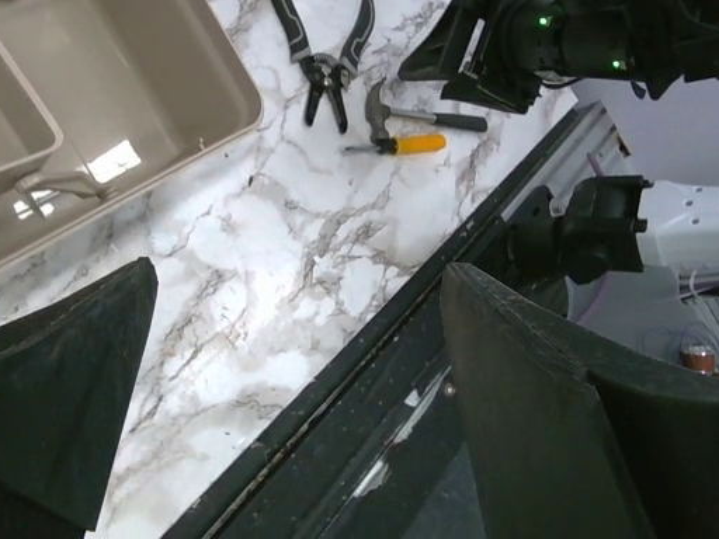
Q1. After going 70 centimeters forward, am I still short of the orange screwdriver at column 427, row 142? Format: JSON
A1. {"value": false}

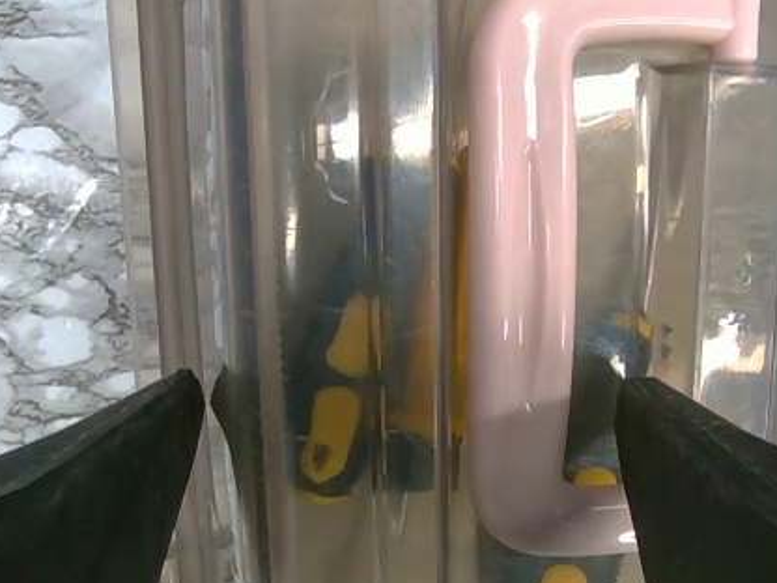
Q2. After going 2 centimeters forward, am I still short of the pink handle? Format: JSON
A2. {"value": true}

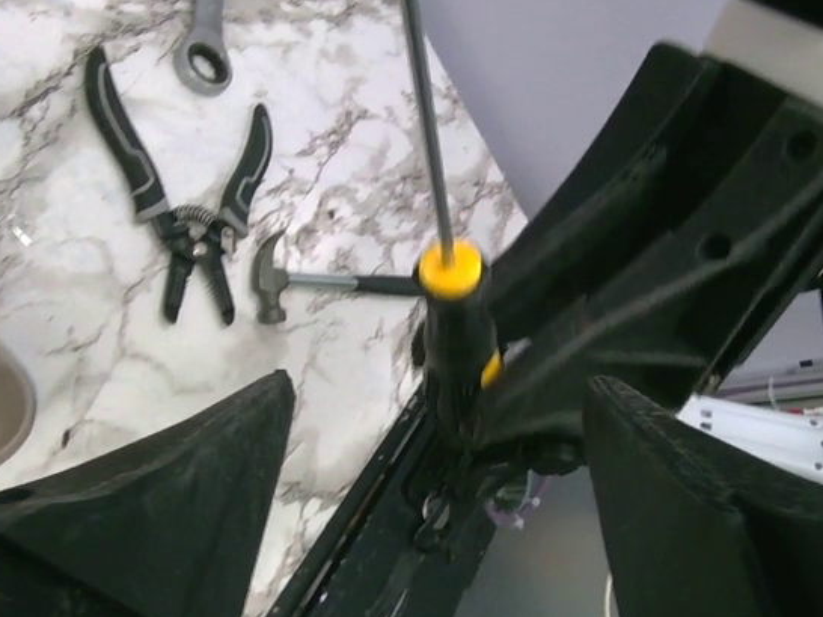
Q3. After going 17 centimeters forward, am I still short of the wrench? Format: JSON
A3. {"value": true}

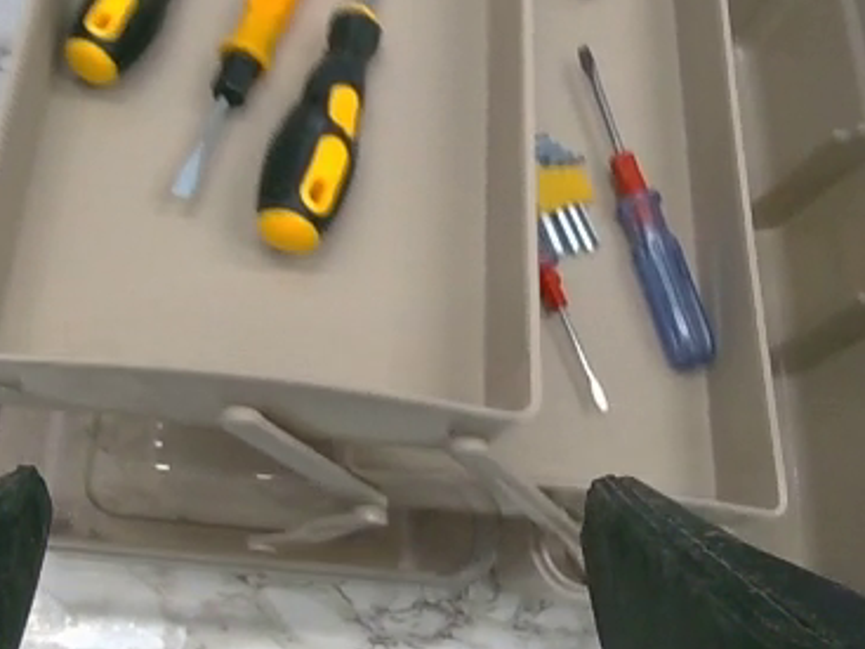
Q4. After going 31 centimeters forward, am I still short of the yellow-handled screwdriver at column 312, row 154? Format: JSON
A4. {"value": false}

